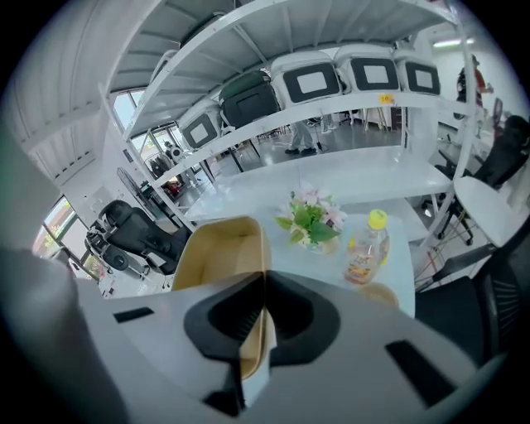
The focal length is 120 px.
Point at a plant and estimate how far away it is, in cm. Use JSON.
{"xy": [311, 217], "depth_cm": 27.4}
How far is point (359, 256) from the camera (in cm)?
18.3
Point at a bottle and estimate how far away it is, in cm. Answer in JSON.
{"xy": [368, 246], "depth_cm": 17.4}
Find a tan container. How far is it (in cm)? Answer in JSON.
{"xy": [227, 248], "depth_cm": 15.9}
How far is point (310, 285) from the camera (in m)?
0.077
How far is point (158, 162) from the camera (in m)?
3.077
